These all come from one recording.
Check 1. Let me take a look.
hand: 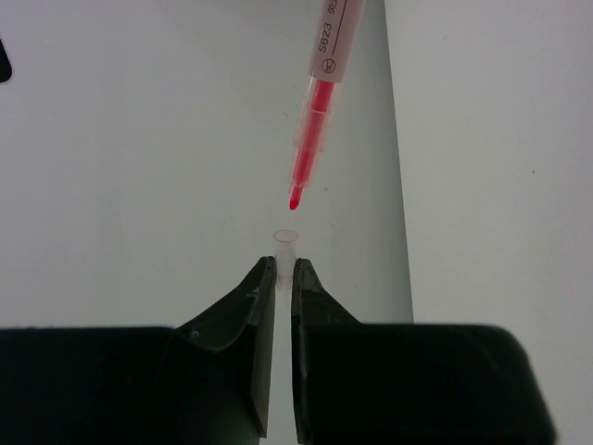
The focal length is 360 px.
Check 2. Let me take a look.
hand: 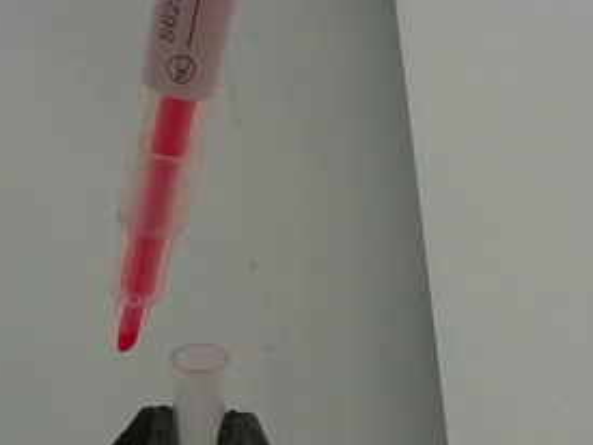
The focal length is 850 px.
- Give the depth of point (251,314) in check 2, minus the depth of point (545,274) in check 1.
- 41.1 centimetres
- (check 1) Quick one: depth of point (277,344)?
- 69.7 centimetres
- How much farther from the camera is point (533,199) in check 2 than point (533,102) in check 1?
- 18.7 centimetres
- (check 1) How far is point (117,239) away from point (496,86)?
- 65.2 centimetres
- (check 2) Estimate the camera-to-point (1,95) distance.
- 73.6 centimetres
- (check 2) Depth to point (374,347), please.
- 74.6 centimetres
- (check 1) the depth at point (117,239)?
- 67.9 centimetres
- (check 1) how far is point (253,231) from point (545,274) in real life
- 50.1 centimetres
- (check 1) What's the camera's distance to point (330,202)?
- 73.3 centimetres
